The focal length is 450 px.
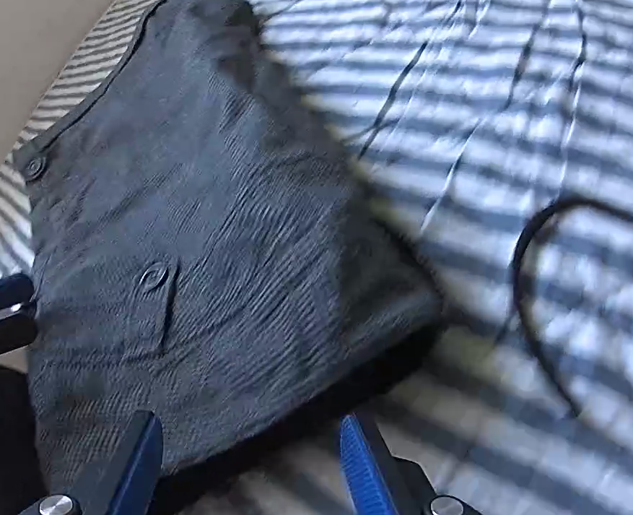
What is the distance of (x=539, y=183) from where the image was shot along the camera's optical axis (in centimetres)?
16.5

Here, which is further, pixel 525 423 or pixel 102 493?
pixel 525 423

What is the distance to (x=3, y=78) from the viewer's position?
610 millimetres

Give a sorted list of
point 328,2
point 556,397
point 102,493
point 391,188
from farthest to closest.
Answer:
1. point 328,2
2. point 391,188
3. point 556,397
4. point 102,493

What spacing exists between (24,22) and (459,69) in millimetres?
779

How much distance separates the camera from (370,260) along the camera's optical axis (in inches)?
6.09

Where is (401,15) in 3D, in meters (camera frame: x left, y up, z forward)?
(-0.058, 0.154, 0.252)

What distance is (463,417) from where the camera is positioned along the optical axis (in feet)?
0.47

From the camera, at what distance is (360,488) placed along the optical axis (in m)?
0.09

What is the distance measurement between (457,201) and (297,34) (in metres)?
0.19

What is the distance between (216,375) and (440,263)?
9.7cm

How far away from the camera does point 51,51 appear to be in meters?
0.66

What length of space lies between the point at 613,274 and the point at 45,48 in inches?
34.57

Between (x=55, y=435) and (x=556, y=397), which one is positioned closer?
(x=556, y=397)

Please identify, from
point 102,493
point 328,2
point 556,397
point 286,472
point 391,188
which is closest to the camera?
point 102,493

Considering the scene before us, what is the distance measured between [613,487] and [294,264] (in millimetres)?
138

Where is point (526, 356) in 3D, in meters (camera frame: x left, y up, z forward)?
(-0.074, -0.032, 0.142)

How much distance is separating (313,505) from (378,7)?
289mm

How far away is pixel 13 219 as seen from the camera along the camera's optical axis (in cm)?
44.2

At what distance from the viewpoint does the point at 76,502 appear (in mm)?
65

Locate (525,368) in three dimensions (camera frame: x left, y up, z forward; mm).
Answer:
(-74, -36, 140)

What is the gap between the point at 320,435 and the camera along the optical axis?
0.545 ft
